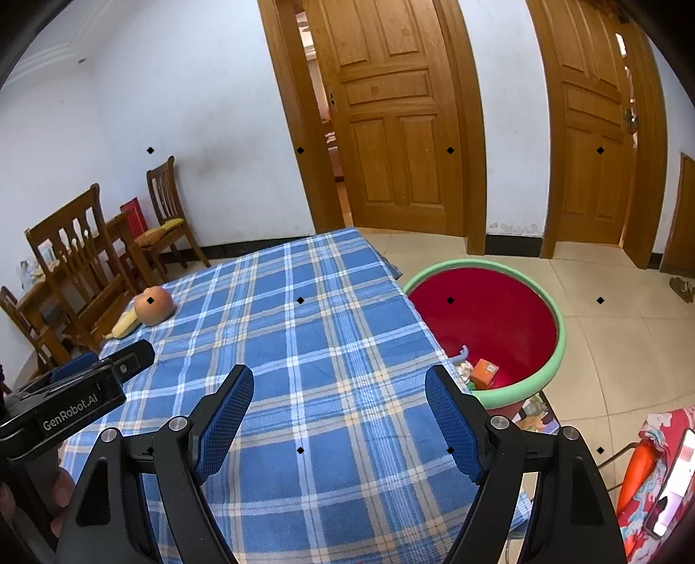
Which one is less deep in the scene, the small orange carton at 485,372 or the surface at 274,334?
Of the two, the small orange carton at 485,372 and the surface at 274,334, the one nearest the camera is the surface at 274,334.
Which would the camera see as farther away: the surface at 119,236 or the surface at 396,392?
Between the surface at 396,392 and the surface at 119,236, the one that lies farther from the camera is the surface at 119,236.
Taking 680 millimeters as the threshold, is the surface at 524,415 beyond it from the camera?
No
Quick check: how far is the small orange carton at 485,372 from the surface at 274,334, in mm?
The actual distance between the small orange carton at 485,372 and the surface at 274,334 is close to 388 millimeters.
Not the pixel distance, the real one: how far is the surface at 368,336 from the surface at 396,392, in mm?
The vector from the surface at 368,336 to the surface at 396,392 has a length of 79 millimeters.
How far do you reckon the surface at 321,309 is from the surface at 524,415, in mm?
The vector from the surface at 321,309 to the surface at 524,415 has a length of 444 millimeters.
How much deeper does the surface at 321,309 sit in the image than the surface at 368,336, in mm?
Behind the surface at 368,336, at a greater camera distance, sits the surface at 321,309, by 54 millimeters.
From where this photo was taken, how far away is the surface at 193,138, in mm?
The camera's distance to the surface at 193,138 comes out to 1357 millimeters.
